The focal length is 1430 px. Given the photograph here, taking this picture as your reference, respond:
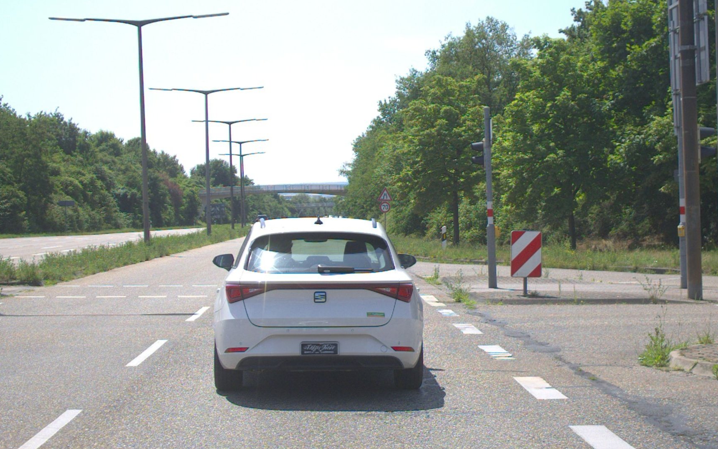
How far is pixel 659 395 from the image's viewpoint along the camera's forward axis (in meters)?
11.6

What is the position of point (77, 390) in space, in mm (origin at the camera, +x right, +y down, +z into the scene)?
(-2367, 1387, 12051)

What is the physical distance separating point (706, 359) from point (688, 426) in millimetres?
3746

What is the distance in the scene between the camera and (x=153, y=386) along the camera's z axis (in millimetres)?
12425

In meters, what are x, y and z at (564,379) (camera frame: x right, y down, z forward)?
(1.83, 1.37, 12.76)

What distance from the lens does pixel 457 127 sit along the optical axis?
56.3m

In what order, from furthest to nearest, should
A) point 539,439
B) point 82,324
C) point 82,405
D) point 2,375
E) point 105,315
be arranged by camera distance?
point 105,315
point 82,324
point 2,375
point 82,405
point 539,439

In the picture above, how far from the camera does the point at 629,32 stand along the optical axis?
47818 millimetres

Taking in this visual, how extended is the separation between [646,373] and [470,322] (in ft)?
20.3

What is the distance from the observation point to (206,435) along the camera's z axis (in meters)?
9.65

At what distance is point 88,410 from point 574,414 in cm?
366

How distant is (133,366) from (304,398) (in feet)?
9.96

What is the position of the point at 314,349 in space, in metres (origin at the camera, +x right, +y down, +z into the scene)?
(-0.33, 0.93, 10.73)

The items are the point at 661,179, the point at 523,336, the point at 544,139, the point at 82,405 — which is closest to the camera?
the point at 82,405

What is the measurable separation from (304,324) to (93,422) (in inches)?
66.7

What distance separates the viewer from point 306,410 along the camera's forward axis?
10.8 meters

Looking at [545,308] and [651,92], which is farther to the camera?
[651,92]

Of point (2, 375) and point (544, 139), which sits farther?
point (544, 139)

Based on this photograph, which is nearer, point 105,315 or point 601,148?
point 105,315

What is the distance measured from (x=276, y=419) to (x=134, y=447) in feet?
4.83

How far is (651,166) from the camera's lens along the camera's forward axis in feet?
155

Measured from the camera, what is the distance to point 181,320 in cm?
1992

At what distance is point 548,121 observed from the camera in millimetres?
50502
